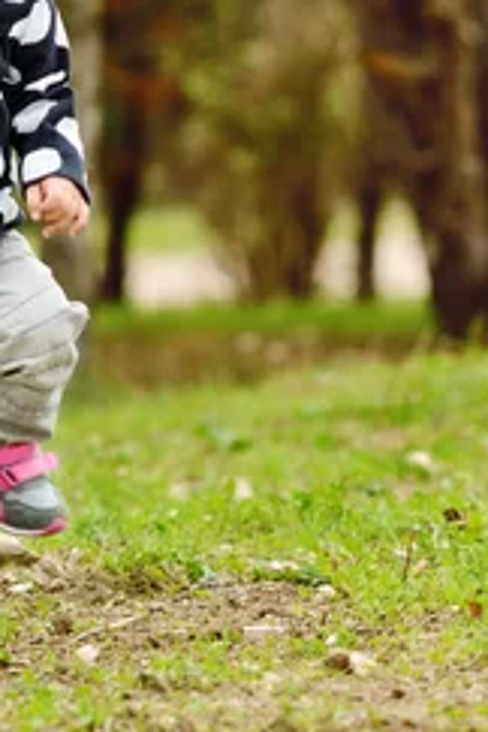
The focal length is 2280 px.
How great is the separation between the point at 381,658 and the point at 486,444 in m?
3.05

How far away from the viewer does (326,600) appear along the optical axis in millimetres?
4810

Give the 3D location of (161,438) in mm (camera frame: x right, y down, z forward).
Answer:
(-305, 265, 8427)

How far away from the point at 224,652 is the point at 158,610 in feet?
1.12

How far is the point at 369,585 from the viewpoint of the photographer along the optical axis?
16.0 ft

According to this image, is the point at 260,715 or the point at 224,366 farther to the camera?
the point at 224,366

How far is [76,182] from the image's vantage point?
474cm

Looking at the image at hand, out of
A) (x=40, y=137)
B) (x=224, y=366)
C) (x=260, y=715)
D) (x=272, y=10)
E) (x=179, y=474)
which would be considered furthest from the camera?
(x=272, y=10)

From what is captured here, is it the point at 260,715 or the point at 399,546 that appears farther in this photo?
the point at 399,546

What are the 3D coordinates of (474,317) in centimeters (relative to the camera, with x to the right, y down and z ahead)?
(135, -28, 1344)

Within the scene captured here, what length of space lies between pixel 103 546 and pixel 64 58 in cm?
124

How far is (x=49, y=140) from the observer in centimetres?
475

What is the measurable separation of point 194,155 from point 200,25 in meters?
1.86

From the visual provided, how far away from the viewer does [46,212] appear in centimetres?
469

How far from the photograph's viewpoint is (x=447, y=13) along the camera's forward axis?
43.2 ft

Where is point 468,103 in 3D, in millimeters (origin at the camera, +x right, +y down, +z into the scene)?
(1313, -1531, 13345)

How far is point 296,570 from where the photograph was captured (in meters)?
5.04

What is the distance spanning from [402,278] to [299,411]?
58.1ft

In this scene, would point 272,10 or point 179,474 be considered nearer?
point 179,474

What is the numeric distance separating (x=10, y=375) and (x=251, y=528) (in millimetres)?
1093

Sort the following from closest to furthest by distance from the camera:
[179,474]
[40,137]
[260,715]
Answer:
[260,715], [40,137], [179,474]

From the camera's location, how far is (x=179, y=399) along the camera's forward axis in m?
10.4

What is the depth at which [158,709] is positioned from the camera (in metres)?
4.06
